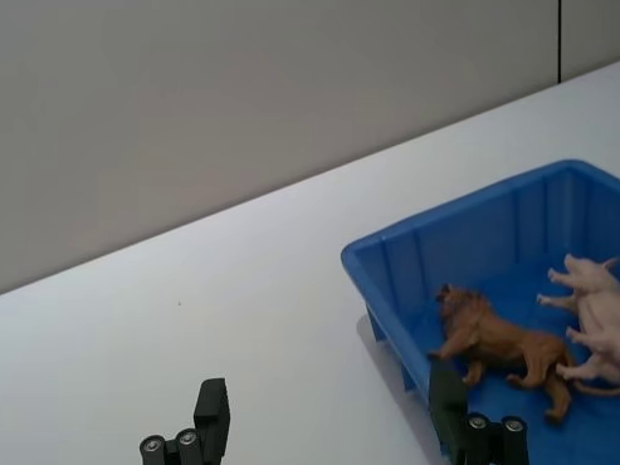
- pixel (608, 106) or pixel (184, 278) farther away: Pixel (608, 106).
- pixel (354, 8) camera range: 50.4 cm.
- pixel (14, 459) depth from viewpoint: 33.4 cm.
